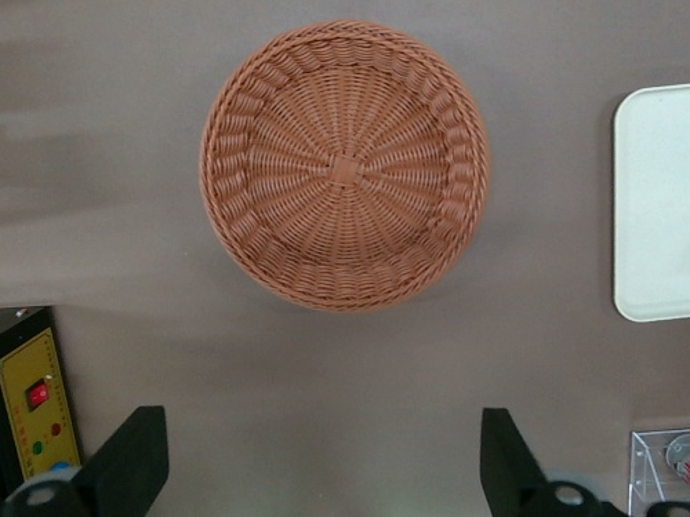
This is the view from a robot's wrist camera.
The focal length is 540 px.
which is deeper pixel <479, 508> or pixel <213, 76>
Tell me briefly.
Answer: pixel <479, 508>
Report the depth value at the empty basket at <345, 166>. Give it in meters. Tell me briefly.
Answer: I'd estimate 0.576 m.
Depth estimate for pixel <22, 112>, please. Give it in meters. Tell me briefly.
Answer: About 0.592 m from the camera.
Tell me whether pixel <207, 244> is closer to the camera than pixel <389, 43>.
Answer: no
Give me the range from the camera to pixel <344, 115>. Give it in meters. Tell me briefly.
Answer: Its depth is about 0.562 m.
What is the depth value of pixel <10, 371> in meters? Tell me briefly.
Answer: 0.565 m.
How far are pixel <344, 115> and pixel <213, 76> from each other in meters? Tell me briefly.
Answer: It's about 0.147 m.
